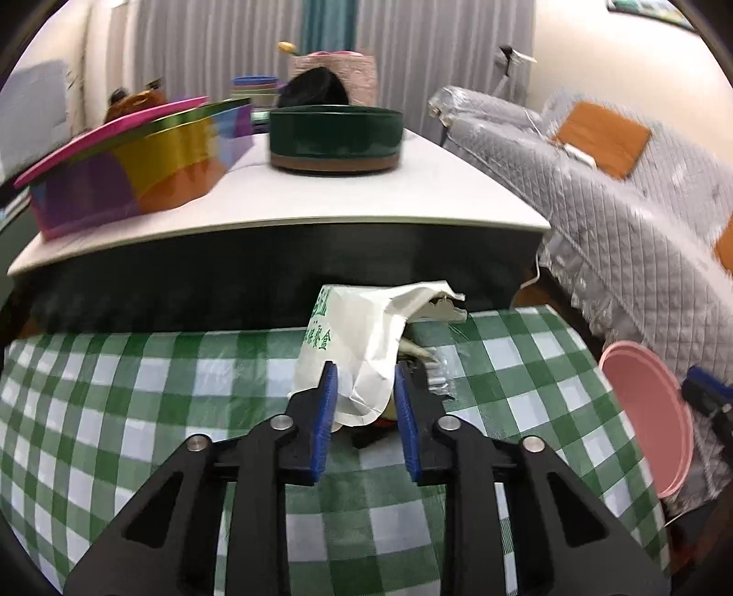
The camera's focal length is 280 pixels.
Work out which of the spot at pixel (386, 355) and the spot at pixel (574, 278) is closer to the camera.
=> The spot at pixel (386, 355)
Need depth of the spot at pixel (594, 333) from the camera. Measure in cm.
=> About 59 cm
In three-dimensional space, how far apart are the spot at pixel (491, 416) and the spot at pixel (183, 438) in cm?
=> About 22 cm
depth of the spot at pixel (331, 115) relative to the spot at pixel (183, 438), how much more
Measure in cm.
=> About 5 cm
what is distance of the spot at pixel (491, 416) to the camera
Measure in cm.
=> About 18 cm
